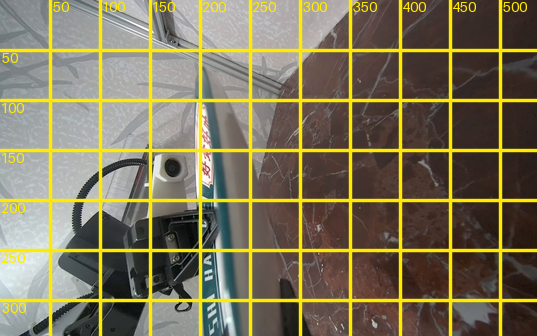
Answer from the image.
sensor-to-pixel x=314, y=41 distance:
20.2 inches
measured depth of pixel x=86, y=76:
23.0 inches
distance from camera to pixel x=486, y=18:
6.5 inches
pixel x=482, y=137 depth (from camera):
5.8 inches
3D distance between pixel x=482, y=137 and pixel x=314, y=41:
18.0 inches
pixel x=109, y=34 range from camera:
23.7 inches
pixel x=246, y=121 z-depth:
28.7 inches
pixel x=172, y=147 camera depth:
25.7 inches
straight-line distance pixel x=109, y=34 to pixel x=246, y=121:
18.6 inches
